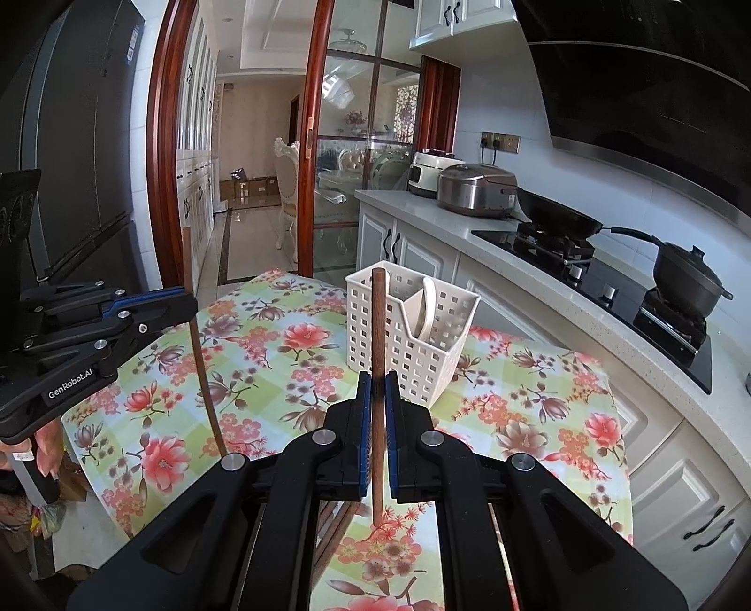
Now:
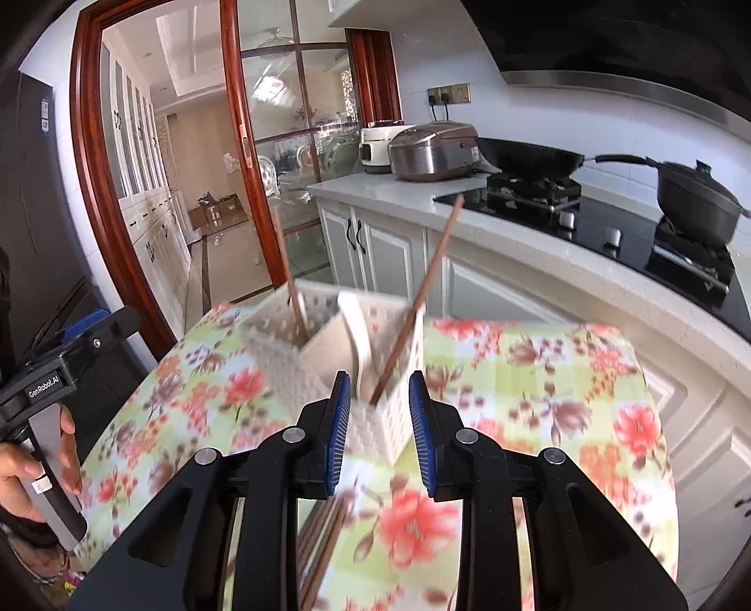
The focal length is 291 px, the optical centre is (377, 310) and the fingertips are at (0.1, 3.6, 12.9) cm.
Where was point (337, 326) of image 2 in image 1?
[417, 298]
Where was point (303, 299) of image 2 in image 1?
[389, 275]
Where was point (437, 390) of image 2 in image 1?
[461, 369]
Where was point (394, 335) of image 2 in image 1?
[452, 314]
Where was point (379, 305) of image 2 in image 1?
[448, 291]
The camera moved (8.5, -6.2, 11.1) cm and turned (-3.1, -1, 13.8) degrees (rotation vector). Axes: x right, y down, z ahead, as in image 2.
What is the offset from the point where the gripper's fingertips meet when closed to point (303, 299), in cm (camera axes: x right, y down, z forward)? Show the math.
In image 1: (389, 275)
Lens distortion: small
Corrected for the turn = (389, 275) rotated by (3.1, 1, -13.8) degrees = (383, 257)
Shift in x = 383 − 303 = 80 px
Pixels from centre = 383 − 377 = 6 px
Depth = (focal length × move right − pixels from centre × move ahead) / shift = (291 × 8.5 − 6 × 11.1) / 80 = (2473.5 − 66.6) / 80 = 2406.9 / 80 = 30.1 cm
Right of the camera ≈ -7.9 cm
Down from the camera ≈ -1.2 cm
From the fingertips = (right, down, depth) − fingertips = (-7.9, -1.2, 30.1) − (0.1, 3.6, 12.9) = (-8.0, -4.8, 17.2) cm
Between the fingers? no
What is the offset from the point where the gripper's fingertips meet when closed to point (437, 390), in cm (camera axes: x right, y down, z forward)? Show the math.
In image 1: (461, 369)
Lens distortion: small
Corrected for the turn = (461, 369) rotated by (3.1, 1, -13.8) degrees = (476, 331)
Shift in y = 331 − 390 = -59 px
Pixels from centre = 331 − 310 = 21 px
Depth = (focal length × move down − pixels from centre × move ahead) / shift = (291 × (-6.2) − 21 × 11.1) / (-59) = (-1804.2 − 233.1) / (-59) = -2037.3 / (-59) = 34.5 cm
Right of the camera ≈ 7.4 cm
Down from the camera ≈ 9.8 cm
From the fingertips = (right, down, depth) − fingertips = (7.4, 9.8, 34.5) − (0.1, 3.6, 12.9) = (7.3, 6.2, 21.6) cm
Between the fingers? no
